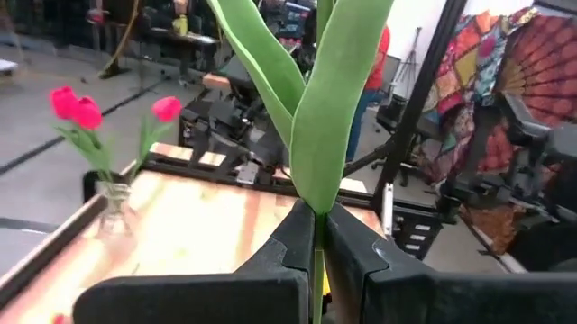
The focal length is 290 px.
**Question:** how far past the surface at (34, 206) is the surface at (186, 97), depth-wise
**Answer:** Around 2.33 m

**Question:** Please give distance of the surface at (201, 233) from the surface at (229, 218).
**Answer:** Around 0.09 m

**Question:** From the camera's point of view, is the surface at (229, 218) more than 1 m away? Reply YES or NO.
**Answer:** NO

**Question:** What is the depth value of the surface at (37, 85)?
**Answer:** Around 3.42 m

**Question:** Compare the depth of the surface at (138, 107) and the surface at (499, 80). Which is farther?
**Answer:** The surface at (138, 107)

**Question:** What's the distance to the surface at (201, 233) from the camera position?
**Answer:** Around 0.68 m

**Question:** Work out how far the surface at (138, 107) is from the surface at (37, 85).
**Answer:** Around 1.20 m

